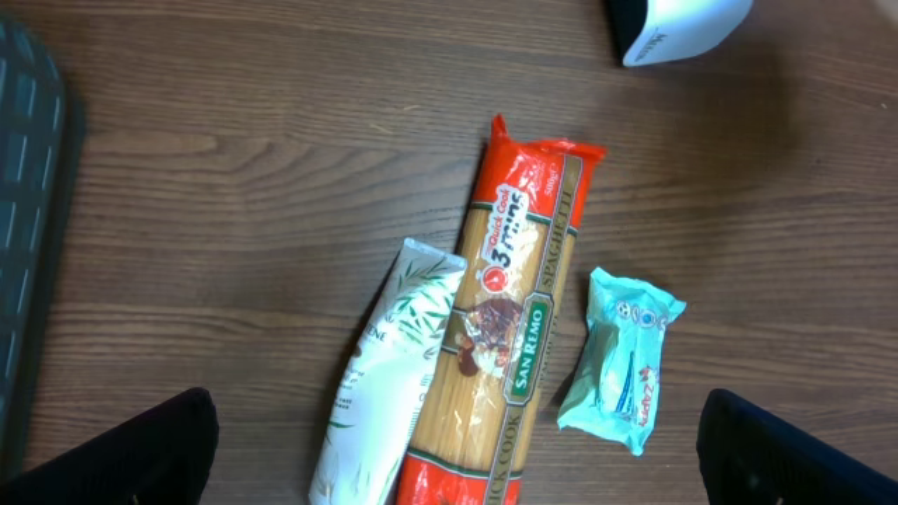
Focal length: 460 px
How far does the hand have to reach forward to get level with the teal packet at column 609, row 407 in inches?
6.3 inches

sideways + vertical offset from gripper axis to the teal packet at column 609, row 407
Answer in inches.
right: 4.3 inches, then down: 6.2 inches

